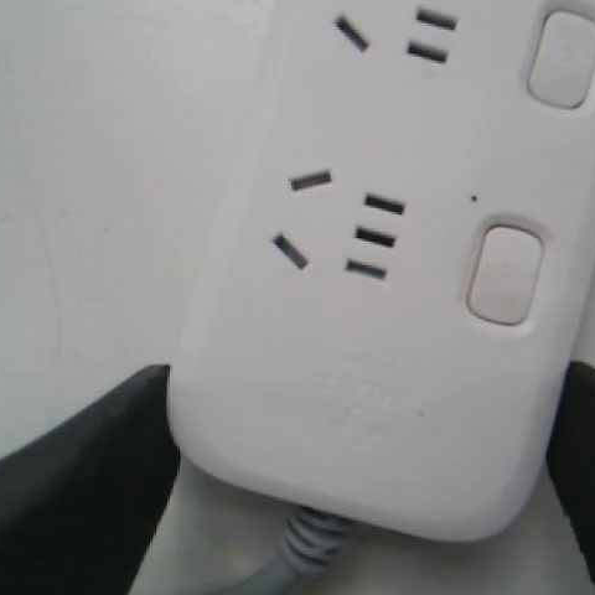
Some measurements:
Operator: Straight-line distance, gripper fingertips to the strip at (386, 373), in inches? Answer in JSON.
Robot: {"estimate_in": 0.7}
